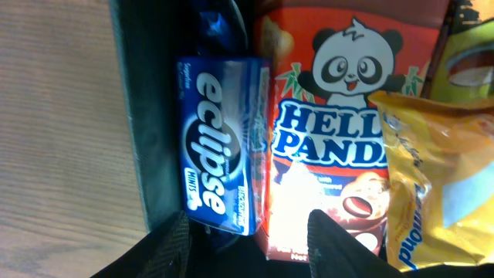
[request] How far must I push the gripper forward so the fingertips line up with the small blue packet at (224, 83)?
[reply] 22 mm more.
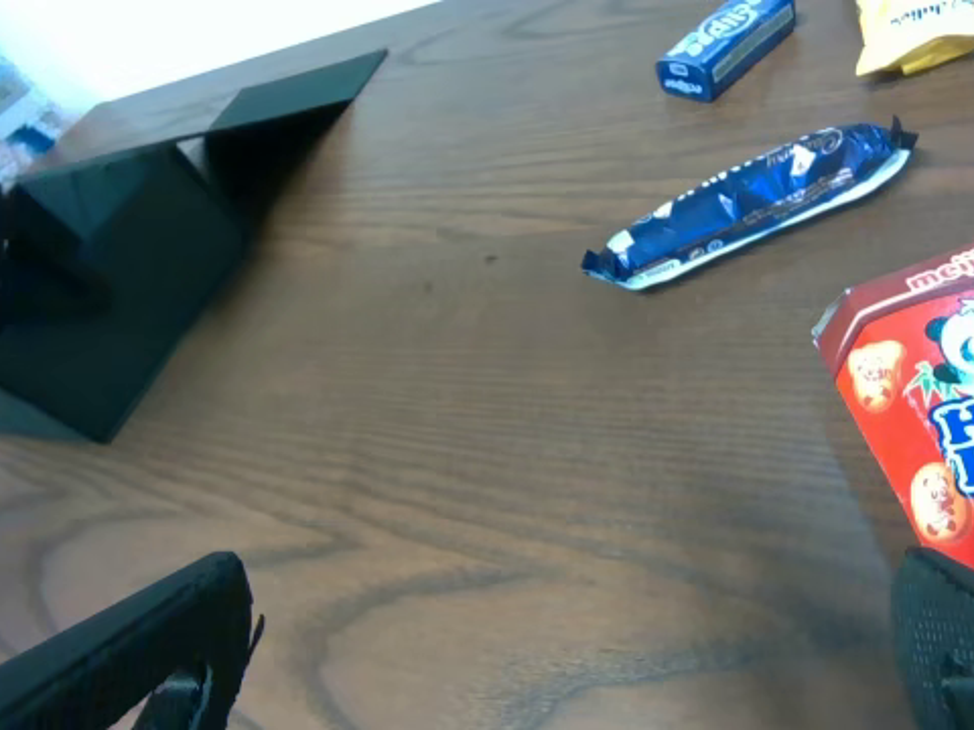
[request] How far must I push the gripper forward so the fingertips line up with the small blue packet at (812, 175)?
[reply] 212 mm more.
